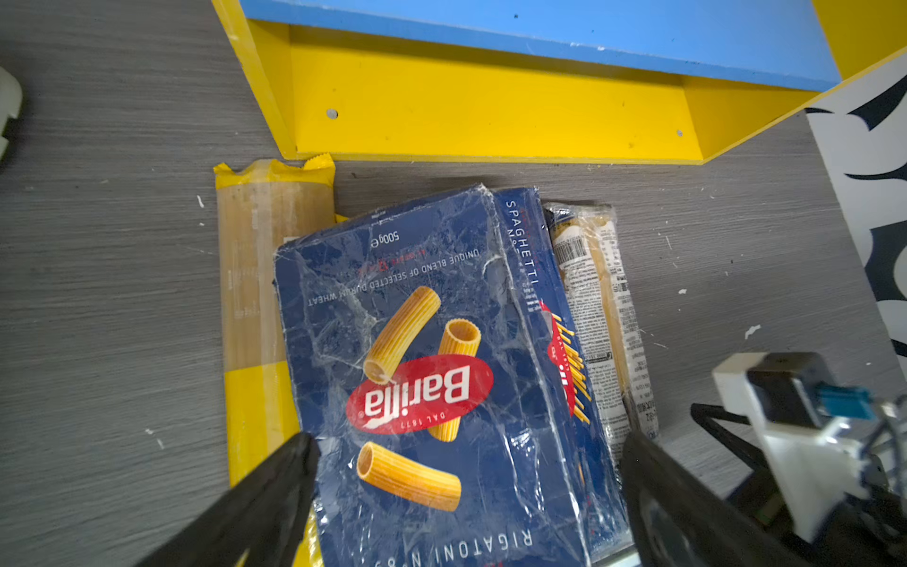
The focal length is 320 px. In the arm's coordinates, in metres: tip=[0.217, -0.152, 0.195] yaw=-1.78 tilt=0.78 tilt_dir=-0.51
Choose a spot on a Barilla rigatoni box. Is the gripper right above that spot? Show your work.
Barilla rigatoni box: pixel (432, 408)
Where the gripper would land: (416, 412)
Offset right in the image ≈ 0.008 m
Offset up in the image ≈ 0.003 m
Image right, in the arm's axes = (cos(yaw), sin(yaw)) = (cos(-1.78), sin(-1.78)) = (-0.208, -0.978)
Image up, in the arm's axes = (-sin(yaw), cos(yaw)) = (0.978, -0.208)
Move = offset right × image right + offset up × image up = 0.008 × (-0.208, -0.978) + 0.003 × (0.978, -0.208) = (0.001, -0.008) m
New position = tip + move = (0.217, -0.152) + (0.001, -0.008) = (0.218, -0.160) m
Distance to move = √(0.001² + (-0.008)²) = 0.008 m
Lined up (within 0.02 m)? 0.008 < 0.02, so yes
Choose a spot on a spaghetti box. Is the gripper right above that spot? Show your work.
Spaghetti box: pixel (521, 211)
Where the gripper would land: (416, 412)
Offset right in the image ≈ 0.088 m
Offset up in the image ≈ 0.141 m
Image right, in the arm's axes = (cos(yaw), sin(yaw)) = (cos(-1.78), sin(-1.78)) = (-0.208, -0.978)
Image up, in the arm's axes = (-sin(yaw), cos(yaw)) = (0.978, -0.208)
Move = offset right × image right + offset up × image up = 0.088 × (-0.208, -0.978) + 0.141 × (0.978, -0.208) = (0.120, -0.115) m
New position = tip + move = (0.217, -0.152) + (0.120, -0.115) = (0.337, -0.267) m
Distance to move = √(0.120² + (-0.115)²) = 0.166 m
Lined up (within 0.02 m)? 0.166 ≥ 0.02, so no
